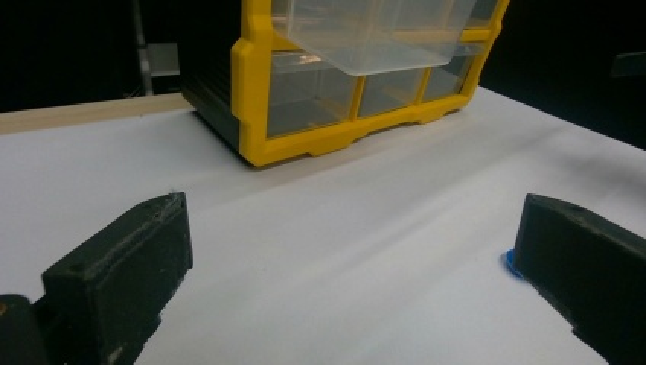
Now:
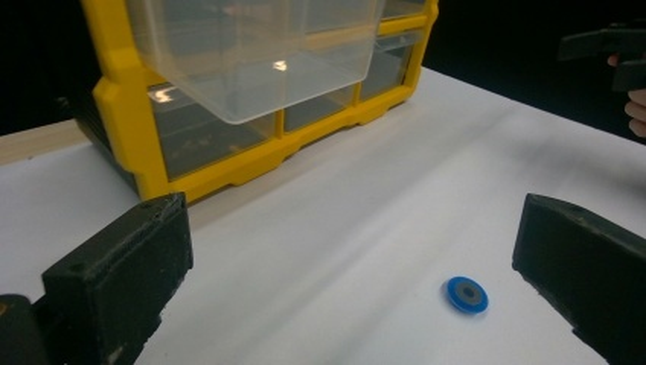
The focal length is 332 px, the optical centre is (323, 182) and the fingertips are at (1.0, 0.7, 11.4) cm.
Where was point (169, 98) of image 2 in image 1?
[284, 64]
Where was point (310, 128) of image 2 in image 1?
[378, 117]
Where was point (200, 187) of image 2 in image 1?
[285, 150]
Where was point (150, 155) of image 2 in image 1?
[259, 109]
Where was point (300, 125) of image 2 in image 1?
[371, 113]
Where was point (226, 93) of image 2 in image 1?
[339, 53]
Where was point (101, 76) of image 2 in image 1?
[239, 37]
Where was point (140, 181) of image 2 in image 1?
[245, 134]
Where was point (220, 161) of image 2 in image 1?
[304, 131]
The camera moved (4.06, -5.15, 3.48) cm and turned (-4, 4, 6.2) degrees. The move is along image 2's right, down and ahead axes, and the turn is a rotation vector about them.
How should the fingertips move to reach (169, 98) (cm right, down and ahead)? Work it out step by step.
Same point in image 1: (284, 64)
Lens distortion: small
With the camera's turn undone = (284, 64) rotated by (4, -4, -6.2) degrees = (245, 42)
Parallax in x = 245 − 169 = 76 px
Pixels from centre = 245 − 323 = -78 px
Depth = (focal length × move right − pixels from centre × move ahead) ÷ parallax = (332 × 4.06 − (-78) × 3.48) ÷ 76 = (1347.92 − (-271.44)) ÷ 76 = 1619.36 ÷ 76 = 21.3 cm
Right of the camera = (x − centre x) × depth ÷ focal length = (169 − 323) × 21.3 ÷ 332 = -9.9 cm
Down from the camera = (y − centre y) × depth ÷ focal length = (98 − 182) × 21.3 ÷ 332 = -5.4 cm
From the fingertips = (right, down, depth) − fingertips = (-9.9, -5.4, 21.3) − (1.0, 0.7, 11.4) = (-10.9, -6.1, 9.9) cm
Between the fingers? no
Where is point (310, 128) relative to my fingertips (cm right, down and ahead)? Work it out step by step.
Same point in image 1: (378, 117)
Lens distortion: small
With the camera's turn undone = (378, 117) rotated by (4, -4, -6.2) degrees = (347, 89)
Parallax in y = 89 − 128 = -39 px
Pixels from centre = 89 − 182 = -93 px
Depth = (focal length × move down − pixels from centre × move ahead) ÷ parallax = (332 × (-5.15) − (-93) × 3.48) ÷ (-39) = (-1709.8 − (-323.64)) ÷ (-39) = -1386.16 ÷ (-39) = 35.5 cm
Right of the camera = (x − centre x) × depth ÷ focal length = (310 − 323) × 35.5 ÷ 332 = -1.4 cm
Down from the camera = (y − centre y) × depth ÷ focal length = (128 − 182) × 35.5 ÷ 332 = -5.8 cm
From the fingertips = (right, down, depth) − fingertips = (-1.4, -5.8, 35.5) − (1.0, 0.7, 11.4) = (-2.4, -6.5, 24.1) cm
Between the fingers? no
